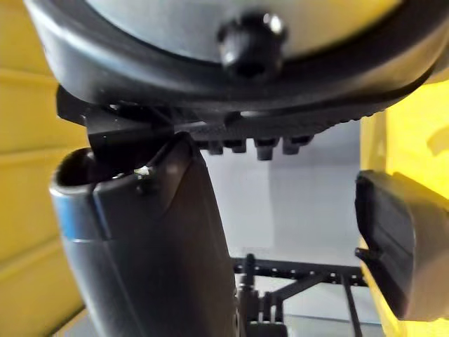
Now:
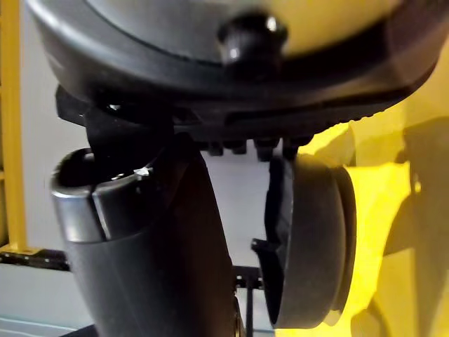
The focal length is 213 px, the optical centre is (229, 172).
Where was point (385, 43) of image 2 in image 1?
on the gripper
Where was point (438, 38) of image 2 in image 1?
on the gripper
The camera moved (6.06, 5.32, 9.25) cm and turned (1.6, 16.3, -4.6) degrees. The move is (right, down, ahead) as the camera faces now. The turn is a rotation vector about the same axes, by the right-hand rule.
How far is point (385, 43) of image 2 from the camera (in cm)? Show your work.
In image 1: it moves with the camera, so can't triangulate
Depth by eye ≈ 5.1 cm
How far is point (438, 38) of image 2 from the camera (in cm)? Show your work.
In image 1: it moves with the camera, so can't triangulate
Depth by eye ≈ 5.5 cm
